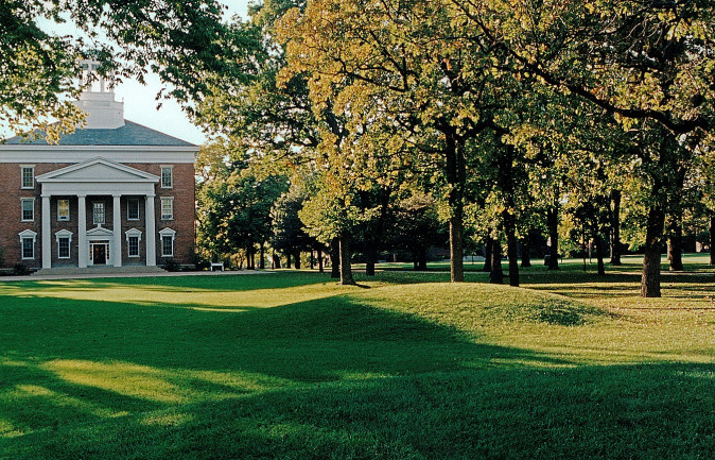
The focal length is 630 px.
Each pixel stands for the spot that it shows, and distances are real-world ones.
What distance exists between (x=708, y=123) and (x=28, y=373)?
16.9m

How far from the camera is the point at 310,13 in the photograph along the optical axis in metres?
22.1

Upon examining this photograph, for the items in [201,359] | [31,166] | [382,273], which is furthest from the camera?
[31,166]

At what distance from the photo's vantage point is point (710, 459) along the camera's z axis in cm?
568

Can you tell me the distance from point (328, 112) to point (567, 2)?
16.8 meters

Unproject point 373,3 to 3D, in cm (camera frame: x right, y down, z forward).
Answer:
(56, -772, 2129)

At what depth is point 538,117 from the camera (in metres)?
16.6

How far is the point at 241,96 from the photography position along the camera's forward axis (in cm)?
2860

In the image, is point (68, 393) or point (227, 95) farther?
point (227, 95)

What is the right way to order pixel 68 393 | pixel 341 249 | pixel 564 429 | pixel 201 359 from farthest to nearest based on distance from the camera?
pixel 341 249
pixel 201 359
pixel 68 393
pixel 564 429

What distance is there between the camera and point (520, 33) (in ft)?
47.9

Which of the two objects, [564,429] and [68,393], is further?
[68,393]

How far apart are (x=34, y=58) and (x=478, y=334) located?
13506 millimetres

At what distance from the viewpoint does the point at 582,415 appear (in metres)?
6.53

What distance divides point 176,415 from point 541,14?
509 inches

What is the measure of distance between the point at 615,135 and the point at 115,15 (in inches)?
519

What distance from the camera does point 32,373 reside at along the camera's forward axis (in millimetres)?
11720

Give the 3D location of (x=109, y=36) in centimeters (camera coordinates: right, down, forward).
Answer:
(-558, -435, 1400)

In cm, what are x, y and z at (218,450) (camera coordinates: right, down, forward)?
(-129, 204, 583)

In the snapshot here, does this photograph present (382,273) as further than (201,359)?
Yes

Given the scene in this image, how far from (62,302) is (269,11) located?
16.9m

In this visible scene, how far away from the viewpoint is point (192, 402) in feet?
29.0

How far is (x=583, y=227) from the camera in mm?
36382
